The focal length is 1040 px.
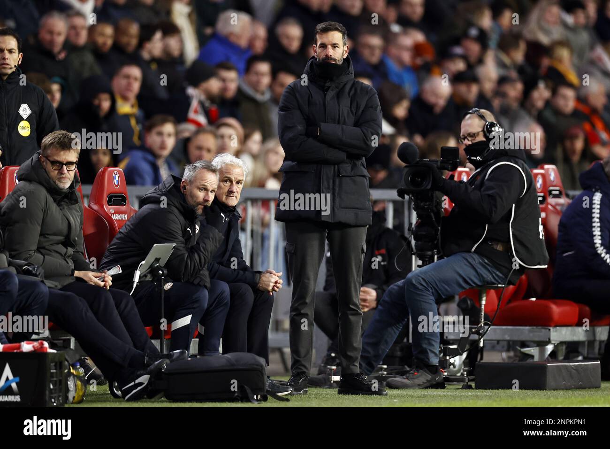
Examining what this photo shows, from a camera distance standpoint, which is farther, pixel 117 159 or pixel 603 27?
pixel 603 27

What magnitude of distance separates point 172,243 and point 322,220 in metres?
0.93

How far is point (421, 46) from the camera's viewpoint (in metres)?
12.3

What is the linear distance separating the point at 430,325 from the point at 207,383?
1789 mm

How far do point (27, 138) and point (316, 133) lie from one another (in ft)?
6.68

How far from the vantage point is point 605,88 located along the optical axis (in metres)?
14.2

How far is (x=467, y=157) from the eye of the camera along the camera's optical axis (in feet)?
21.6

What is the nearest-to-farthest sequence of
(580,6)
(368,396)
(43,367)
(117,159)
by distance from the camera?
(43,367), (368,396), (117,159), (580,6)

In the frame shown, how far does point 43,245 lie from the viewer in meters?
5.53

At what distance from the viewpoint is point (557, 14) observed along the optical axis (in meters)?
14.0

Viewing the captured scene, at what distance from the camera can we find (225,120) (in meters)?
9.77

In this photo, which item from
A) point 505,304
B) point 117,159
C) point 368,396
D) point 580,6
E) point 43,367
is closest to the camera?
point 43,367

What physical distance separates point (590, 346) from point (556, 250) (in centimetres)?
72

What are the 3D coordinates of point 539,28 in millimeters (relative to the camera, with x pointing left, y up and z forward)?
(-3117, 2594, 13844)

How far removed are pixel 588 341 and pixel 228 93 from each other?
458 centimetres

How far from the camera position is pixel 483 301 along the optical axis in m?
6.57

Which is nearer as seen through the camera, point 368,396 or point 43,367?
point 43,367

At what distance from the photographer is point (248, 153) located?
9898 millimetres

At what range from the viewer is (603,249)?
23.6 feet

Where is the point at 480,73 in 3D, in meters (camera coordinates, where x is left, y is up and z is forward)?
(-2.13, 1.83, 12.66)

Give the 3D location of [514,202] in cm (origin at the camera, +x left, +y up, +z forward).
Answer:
(-127, 14, 634)

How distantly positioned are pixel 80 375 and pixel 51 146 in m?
1.25
